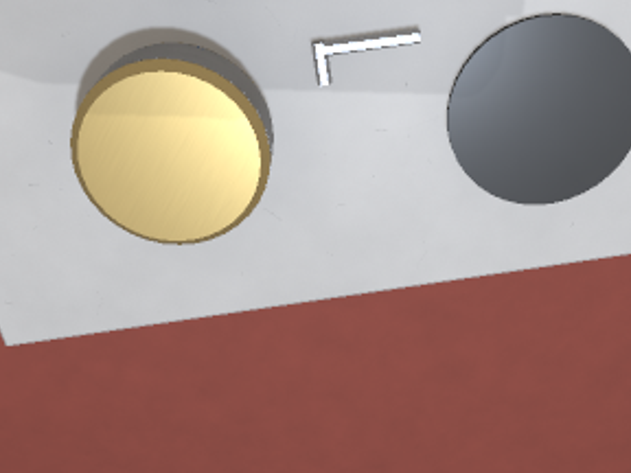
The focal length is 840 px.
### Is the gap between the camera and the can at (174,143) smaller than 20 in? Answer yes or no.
Yes.

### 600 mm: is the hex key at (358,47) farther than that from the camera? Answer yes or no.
No.

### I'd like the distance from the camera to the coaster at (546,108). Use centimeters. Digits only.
38.1

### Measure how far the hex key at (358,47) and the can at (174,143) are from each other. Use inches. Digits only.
3.5

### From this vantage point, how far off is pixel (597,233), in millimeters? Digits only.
414

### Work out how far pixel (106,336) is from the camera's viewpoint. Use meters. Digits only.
1.307

